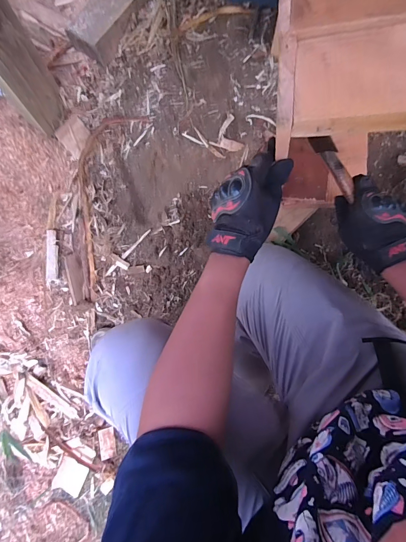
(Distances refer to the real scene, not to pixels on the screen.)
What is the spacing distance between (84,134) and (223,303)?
672 mm

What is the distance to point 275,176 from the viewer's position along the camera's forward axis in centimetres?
40.9

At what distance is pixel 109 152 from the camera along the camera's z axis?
0.826m

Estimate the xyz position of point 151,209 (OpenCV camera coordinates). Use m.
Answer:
(-0.140, -0.168, 0.836)

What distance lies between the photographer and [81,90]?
2.545 feet

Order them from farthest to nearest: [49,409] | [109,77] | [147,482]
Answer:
1. [49,409]
2. [109,77]
3. [147,482]

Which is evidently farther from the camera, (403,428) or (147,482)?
(403,428)

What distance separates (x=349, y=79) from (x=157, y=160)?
1.904 ft

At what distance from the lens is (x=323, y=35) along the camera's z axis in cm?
31.3

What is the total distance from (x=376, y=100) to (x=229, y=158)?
0.499 m

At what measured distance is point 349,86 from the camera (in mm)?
305

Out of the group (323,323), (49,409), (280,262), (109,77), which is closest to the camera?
(323,323)

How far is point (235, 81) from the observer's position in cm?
76.9

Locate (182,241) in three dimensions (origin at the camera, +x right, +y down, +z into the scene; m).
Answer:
(-0.055, -0.077, 0.812)

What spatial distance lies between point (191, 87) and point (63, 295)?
64.8cm

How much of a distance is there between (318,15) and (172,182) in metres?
0.534

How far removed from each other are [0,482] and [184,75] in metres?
1.240

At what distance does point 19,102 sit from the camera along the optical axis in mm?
682

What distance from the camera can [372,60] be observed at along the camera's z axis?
0.989 feet

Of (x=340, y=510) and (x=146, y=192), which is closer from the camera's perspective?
(x=340, y=510)

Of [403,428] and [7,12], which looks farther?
[7,12]

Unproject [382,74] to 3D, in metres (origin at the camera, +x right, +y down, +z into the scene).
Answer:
(0.176, -0.192, 0.299)

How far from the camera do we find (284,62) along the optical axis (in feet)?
1.052
